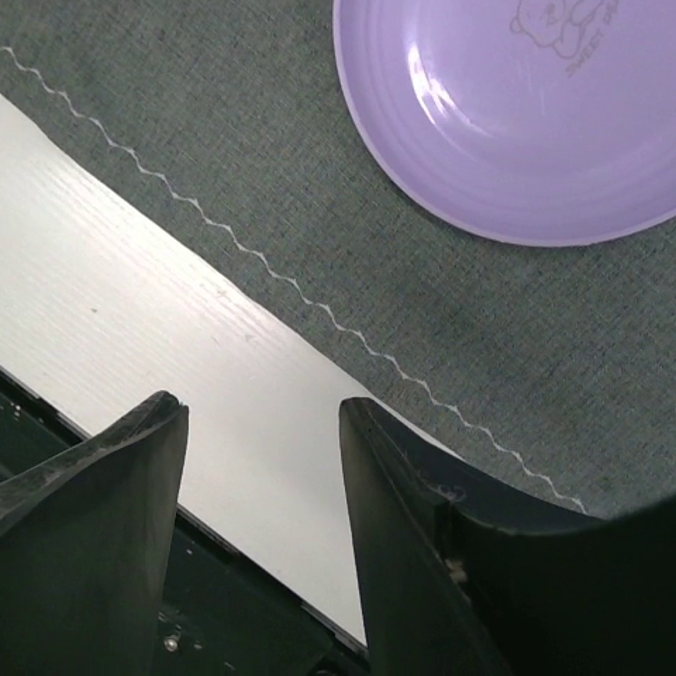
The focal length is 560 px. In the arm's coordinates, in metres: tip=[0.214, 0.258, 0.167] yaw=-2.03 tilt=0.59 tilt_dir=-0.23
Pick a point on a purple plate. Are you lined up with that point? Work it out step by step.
Purple plate: pixel (544, 123)
Where the gripper would land: (309, 284)
Offset right in the picture ≈ 0.108 m
Offset up in the picture ≈ 0.081 m
Picture right, in the arm's axes = (cos(yaw), sin(yaw)) = (cos(-2.03), sin(-2.03)) = (-0.443, -0.896)
Picture up, in the arm's axes = (-sin(yaw), cos(yaw)) = (0.896, -0.443)
Move = offset right × picture right + offset up × picture up = 0.108 × (-0.443, -0.896) + 0.081 × (0.896, -0.443) = (0.025, -0.133) m
Target = tip + move = (0.214, 0.258) + (0.025, -0.133) = (0.239, 0.125) m
Length of the move = √(0.025² + (-0.133)²) = 0.135 m
Lined up (within 0.02 m)? 0.135 ≥ 0.02, so no
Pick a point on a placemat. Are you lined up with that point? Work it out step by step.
Placemat: pixel (565, 366)
Where the gripper would land: (309, 284)
Offset right in the picture ≈ 0.135 m
Offset up in the picture ≈ -0.039 m
Picture right, in the arm's axes = (cos(yaw), sin(yaw)) = (cos(-2.03), sin(-2.03)) = (-0.443, -0.896)
Picture up, in the arm's axes = (-sin(yaw), cos(yaw)) = (0.896, -0.443)
Move = offset right × picture right + offset up × picture up = 0.135 × (-0.443, -0.896) + (-0.039) × (0.896, -0.443) = (-0.095, -0.104) m
Target = tip + move = (0.214, 0.258) + (-0.095, -0.104) = (0.119, 0.154) m
Length of the move = √((-0.095)² + (-0.104)²) = 0.141 m
Lined up (within 0.02 m)? 0.141 ≥ 0.02, so no
